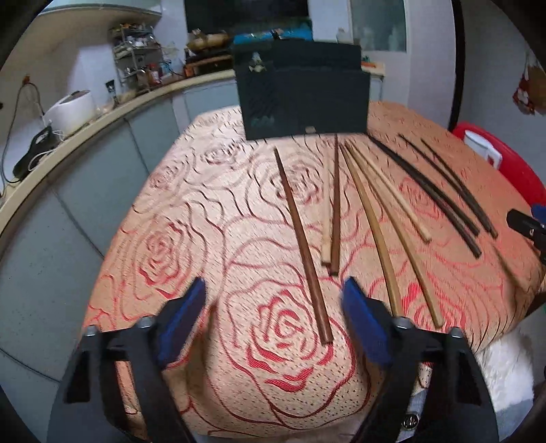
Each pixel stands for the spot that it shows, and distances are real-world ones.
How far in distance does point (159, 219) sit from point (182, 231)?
0.041m

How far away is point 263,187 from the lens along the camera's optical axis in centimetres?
21.9

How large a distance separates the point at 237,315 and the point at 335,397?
7.9cm

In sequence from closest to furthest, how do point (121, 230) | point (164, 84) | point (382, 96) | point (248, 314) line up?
point (248, 314)
point (121, 230)
point (382, 96)
point (164, 84)

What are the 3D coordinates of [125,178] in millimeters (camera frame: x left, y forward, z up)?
(544, 626, 179)

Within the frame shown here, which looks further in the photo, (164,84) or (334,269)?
(164,84)

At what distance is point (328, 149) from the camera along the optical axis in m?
0.273

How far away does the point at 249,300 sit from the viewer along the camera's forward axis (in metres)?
0.132

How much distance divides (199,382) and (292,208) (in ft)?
0.515

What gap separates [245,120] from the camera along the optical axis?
29.2cm

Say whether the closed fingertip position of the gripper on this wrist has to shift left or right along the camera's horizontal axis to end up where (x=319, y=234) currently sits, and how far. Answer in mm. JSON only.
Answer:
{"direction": "right", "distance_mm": 38}

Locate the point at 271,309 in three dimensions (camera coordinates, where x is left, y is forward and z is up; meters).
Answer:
(0.001, 0.125, -0.053)

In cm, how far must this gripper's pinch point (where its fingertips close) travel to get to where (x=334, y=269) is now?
4.3

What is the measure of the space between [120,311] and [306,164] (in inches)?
9.77

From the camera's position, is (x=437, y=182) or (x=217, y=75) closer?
(x=437, y=182)

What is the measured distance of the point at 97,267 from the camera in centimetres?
46.0

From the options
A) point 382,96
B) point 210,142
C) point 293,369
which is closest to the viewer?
point 293,369

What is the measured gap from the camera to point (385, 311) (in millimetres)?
79

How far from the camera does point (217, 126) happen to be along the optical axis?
0.406 meters

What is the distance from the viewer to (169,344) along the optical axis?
0.066 metres

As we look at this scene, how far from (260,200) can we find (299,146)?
5.28 inches

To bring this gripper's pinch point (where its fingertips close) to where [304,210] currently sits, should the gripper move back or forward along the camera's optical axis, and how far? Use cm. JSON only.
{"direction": "forward", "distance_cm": 5.8}

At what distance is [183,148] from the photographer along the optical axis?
34.0 centimetres

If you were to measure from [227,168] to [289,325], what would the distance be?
0.207 m

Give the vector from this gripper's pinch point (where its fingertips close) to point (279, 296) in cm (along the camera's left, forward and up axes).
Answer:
(-0.5, 0.1, -1.1)

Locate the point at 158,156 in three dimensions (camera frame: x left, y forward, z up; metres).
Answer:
(0.545, 0.862, 0.334)

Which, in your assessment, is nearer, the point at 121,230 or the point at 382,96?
the point at 121,230
